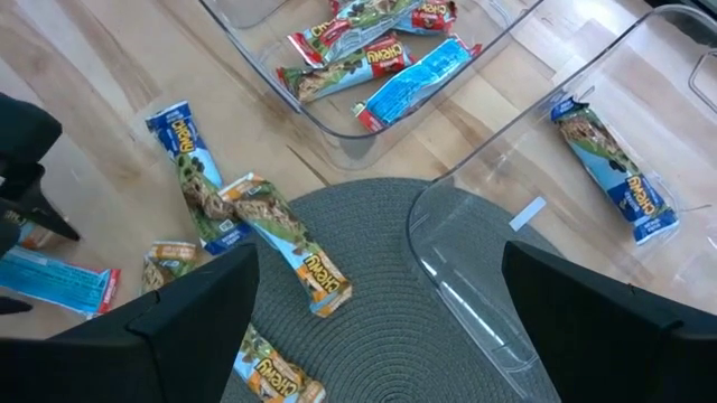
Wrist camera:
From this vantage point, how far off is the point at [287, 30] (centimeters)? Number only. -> 35.0
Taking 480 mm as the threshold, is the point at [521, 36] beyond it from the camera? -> no
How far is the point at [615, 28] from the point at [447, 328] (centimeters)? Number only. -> 33.8
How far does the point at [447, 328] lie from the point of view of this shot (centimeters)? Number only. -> 29.4
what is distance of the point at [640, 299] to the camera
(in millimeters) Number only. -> 69
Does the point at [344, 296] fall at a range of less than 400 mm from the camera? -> yes
